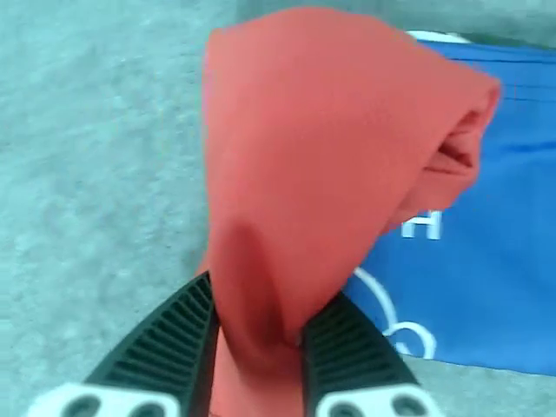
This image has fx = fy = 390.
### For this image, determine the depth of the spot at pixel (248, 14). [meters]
0.235 m

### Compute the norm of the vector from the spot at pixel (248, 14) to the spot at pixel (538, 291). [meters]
0.219 m

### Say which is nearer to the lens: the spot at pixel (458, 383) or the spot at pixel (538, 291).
The spot at pixel (538, 291)

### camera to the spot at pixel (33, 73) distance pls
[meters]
0.253 m

